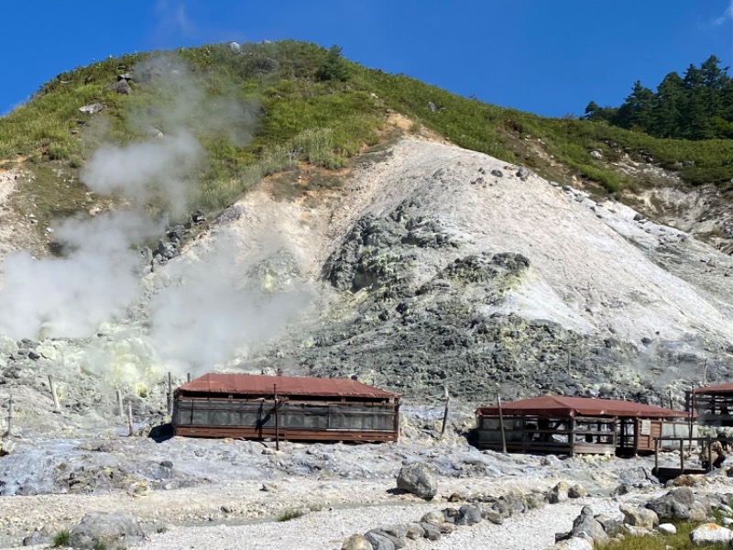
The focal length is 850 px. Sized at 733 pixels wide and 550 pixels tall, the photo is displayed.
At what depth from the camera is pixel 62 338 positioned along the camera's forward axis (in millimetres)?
33781

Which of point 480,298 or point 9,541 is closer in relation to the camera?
point 9,541

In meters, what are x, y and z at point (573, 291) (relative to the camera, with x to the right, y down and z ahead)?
(9.46, 0.73, 39.03)

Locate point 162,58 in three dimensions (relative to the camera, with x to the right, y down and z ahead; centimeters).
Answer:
(-1755, -1866, 7344)

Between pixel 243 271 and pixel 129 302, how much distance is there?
20.6 feet

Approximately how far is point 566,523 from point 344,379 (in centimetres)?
1302

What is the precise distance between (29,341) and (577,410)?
2028 cm

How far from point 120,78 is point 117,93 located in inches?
148

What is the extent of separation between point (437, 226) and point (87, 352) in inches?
745

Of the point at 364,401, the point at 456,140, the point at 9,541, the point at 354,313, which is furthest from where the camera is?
the point at 456,140

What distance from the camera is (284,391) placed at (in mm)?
25734

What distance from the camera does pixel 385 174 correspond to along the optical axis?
5253 centimetres

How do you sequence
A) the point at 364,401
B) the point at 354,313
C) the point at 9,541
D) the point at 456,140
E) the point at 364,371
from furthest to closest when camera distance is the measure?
the point at 456,140
the point at 354,313
the point at 364,371
the point at 364,401
the point at 9,541

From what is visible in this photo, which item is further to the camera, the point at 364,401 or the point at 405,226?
the point at 405,226

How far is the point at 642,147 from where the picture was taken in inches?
3083

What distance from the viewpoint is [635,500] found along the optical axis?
18.7 meters

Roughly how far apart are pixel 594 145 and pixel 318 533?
229 ft

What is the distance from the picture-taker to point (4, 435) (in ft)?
79.3

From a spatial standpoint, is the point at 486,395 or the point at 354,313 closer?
the point at 486,395

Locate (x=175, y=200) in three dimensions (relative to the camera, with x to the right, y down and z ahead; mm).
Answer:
(-11507, -4498, 51375)

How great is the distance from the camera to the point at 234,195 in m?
50.7

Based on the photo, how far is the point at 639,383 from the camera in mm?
32031

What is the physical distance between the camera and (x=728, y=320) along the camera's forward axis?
129ft
